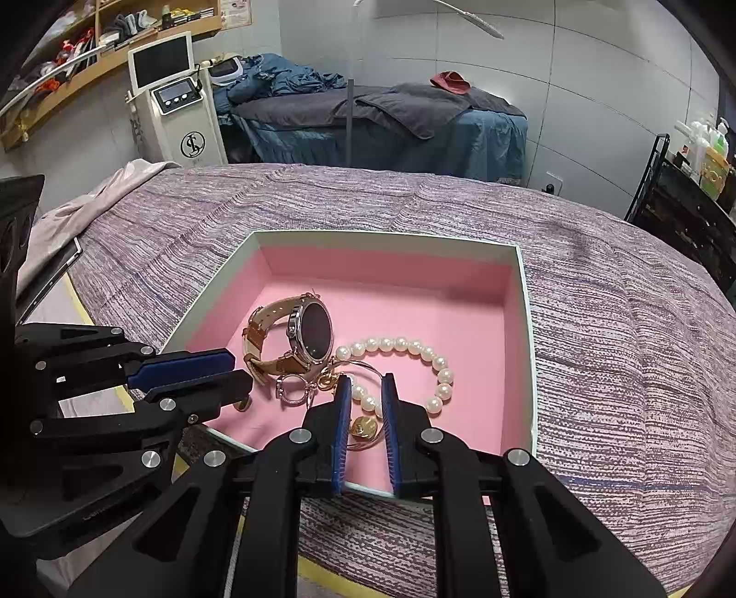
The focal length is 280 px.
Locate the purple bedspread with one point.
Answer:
(621, 331)

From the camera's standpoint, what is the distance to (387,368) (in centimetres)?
16.6

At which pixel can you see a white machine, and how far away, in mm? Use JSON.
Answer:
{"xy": [180, 115], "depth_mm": 839}

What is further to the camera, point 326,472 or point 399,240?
point 399,240

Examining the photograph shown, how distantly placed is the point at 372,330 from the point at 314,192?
233 mm

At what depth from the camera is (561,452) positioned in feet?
0.371

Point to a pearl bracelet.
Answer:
[400,344]

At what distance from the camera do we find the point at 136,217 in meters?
0.350

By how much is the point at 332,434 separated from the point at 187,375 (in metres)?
0.084

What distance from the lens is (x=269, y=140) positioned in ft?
3.711

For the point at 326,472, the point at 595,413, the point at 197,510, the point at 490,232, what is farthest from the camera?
the point at 490,232

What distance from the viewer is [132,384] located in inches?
3.58

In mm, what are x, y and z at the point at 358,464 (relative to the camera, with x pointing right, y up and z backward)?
(-5, -80, -131)

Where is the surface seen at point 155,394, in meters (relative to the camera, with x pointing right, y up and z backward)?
(-0.086, -0.035, -0.087)

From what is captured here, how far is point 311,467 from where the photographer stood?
0.068 metres

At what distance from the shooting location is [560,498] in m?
0.046

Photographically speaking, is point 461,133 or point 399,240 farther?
point 461,133

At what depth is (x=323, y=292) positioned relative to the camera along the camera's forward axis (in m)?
0.215

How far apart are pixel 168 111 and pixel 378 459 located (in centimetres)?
146.5

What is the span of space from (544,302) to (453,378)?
9.9cm

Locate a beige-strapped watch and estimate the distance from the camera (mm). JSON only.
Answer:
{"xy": [315, 329], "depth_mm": 164}
